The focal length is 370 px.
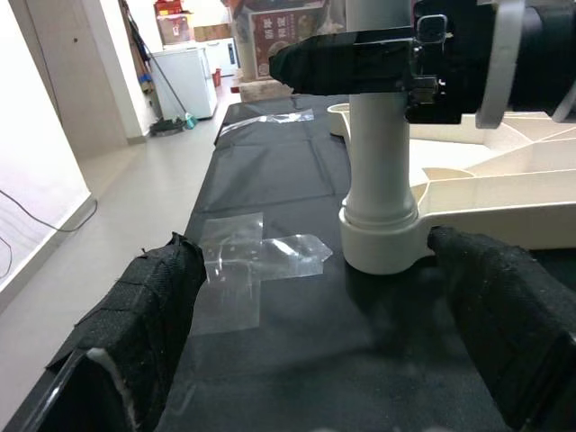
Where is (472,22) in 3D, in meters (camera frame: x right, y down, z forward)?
(0.072, -0.076, 0.137)

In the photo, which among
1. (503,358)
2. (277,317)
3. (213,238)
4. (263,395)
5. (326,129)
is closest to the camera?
(503,358)

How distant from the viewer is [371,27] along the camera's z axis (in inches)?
6.58

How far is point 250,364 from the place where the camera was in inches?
7.43

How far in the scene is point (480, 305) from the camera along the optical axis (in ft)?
0.255

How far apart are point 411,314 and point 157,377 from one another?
168 millimetres

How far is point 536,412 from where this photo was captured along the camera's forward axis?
63 millimetres

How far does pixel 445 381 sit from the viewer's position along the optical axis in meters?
0.166

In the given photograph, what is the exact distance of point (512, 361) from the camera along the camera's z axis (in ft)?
0.222

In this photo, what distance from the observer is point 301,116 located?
0.620 m

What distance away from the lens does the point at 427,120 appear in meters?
0.170

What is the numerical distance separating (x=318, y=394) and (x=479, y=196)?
18.2 centimetres

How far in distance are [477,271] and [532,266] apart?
0.011 metres

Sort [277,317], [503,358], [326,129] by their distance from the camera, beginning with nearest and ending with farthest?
1. [503,358]
2. [277,317]
3. [326,129]

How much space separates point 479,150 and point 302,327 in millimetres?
309

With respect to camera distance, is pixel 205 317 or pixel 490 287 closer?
pixel 490 287

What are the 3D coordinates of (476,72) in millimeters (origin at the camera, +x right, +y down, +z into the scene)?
(77, -58, 142)

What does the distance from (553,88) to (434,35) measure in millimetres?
50

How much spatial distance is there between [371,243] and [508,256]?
0.508 feet

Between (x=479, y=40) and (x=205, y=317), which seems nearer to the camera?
(x=479, y=40)

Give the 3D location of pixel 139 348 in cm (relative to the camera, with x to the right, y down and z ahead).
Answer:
(-2.6, 2.3, 6.3)

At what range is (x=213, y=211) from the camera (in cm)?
34.9

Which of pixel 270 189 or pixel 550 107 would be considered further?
pixel 270 189
